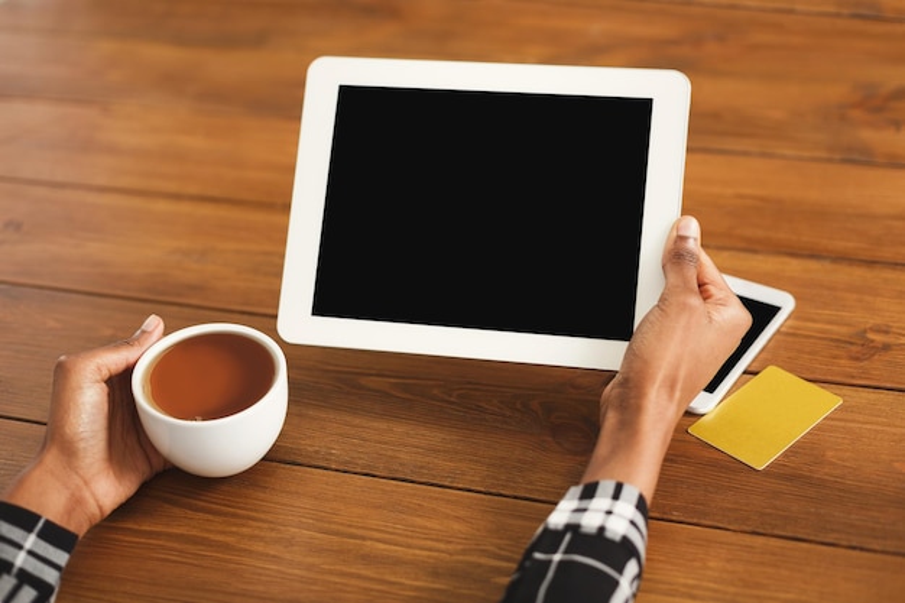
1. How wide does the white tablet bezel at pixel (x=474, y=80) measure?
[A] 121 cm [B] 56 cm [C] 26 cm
C
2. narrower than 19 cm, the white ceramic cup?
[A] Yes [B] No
A
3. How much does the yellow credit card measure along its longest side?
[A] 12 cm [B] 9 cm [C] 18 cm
B
